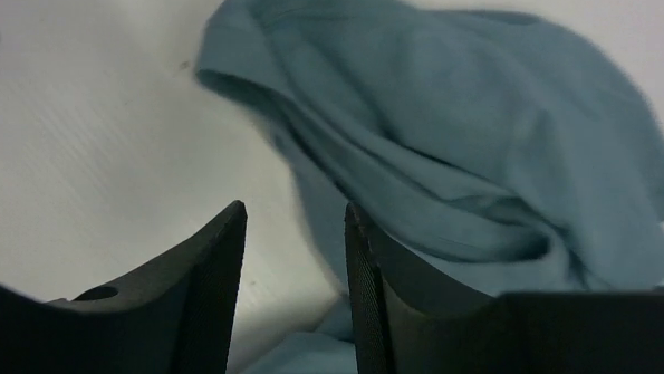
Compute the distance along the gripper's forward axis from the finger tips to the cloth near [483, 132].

7.0 cm.

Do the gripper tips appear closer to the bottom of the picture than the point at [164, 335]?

No.

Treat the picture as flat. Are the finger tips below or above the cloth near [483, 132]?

Below.

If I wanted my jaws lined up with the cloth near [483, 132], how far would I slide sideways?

9.1 cm right.

